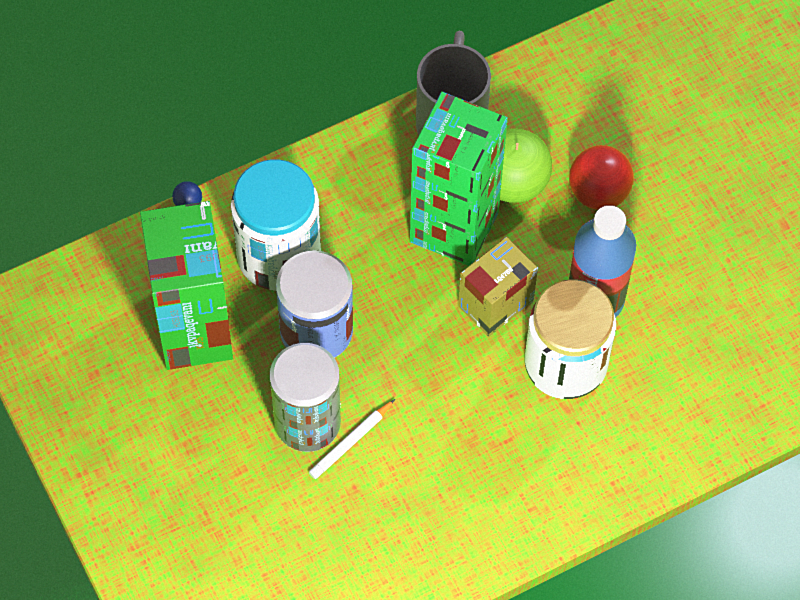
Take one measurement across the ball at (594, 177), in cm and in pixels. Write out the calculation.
Actual size ≈ 6.5 cm
Edge pixels: (569, 182), (632, 171)
Apparent size = √((632 − 569)² + (182 − 171)²) = 64 px
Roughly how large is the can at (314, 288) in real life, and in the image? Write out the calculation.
Actual size ≈ 9.2 cm
Edge pixels: (314, 251), (314, 343)
Apparent size = 343 − 251 = 92 px
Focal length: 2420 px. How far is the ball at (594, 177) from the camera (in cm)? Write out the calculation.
Distance = focal length × actual size ÷ apparent size = 2420 × 6.5 ÷ 64 = 245.8 cm
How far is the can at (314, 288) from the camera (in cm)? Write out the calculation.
Distance = focal length × actual size ÷ apparent size = 2420 × 9.2 ÷ 92 = 242.0 cm
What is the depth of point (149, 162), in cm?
358.3
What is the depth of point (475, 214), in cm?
237.8
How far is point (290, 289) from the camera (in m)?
2.35
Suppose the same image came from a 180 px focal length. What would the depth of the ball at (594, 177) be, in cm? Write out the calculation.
Distance = focal length × actual size ÷ apparent size = 180 × 6.5 ÷ 64 = 18.3 cm
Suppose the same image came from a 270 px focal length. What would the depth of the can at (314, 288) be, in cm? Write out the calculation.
Distance = focal length × actual size ÷ apparent size = 270 × 9.2 ÷ 92 = 27.0 cm
